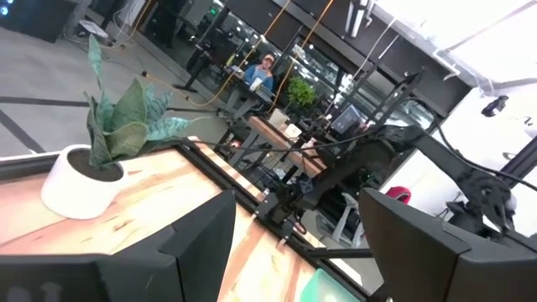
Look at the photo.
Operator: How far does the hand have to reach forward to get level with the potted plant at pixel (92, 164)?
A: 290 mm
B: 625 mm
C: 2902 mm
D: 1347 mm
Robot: A
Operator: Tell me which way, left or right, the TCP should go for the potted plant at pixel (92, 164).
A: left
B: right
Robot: A
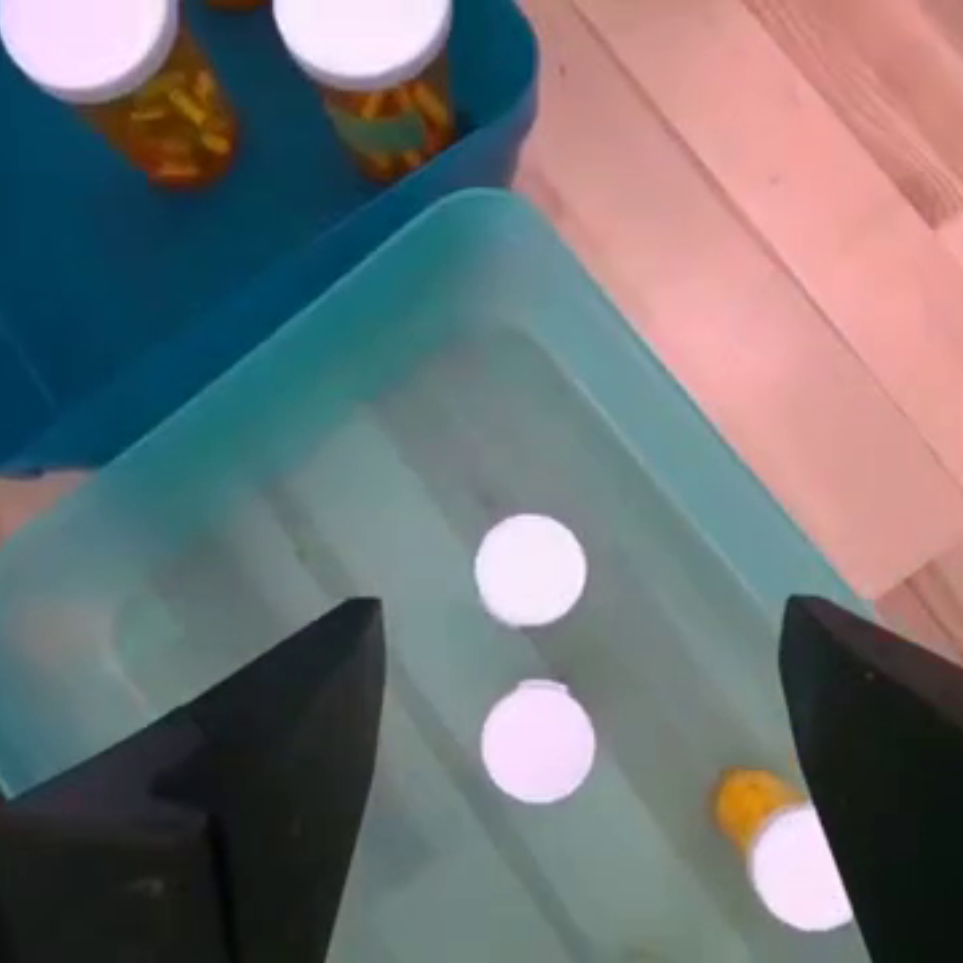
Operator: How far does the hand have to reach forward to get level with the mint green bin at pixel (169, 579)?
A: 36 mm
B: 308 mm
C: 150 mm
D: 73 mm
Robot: C
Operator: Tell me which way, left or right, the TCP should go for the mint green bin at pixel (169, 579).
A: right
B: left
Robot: B
